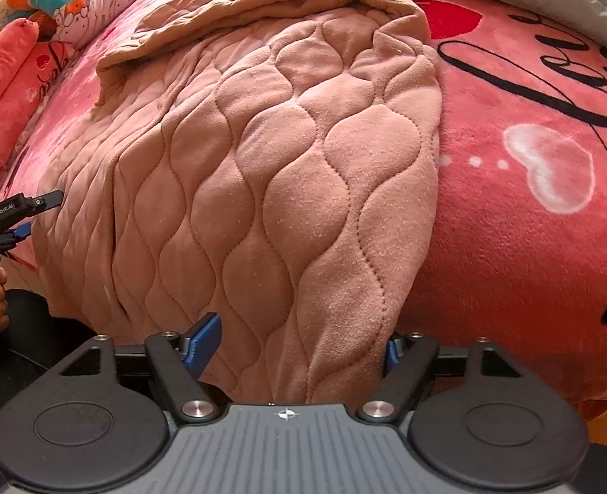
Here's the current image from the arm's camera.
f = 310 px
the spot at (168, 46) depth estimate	26.6 centimeters.
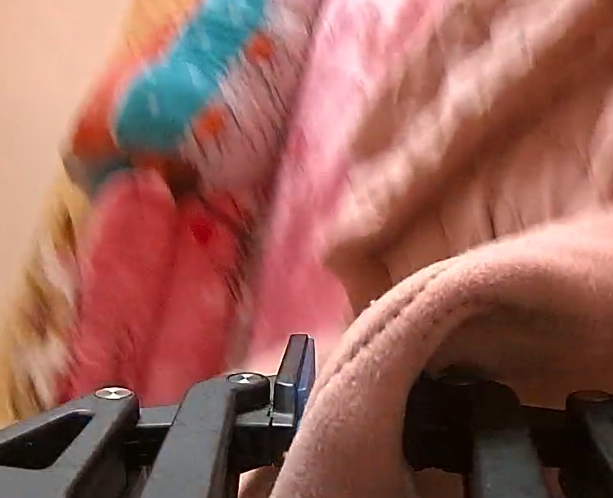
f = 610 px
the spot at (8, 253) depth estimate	153.5 centimeters.
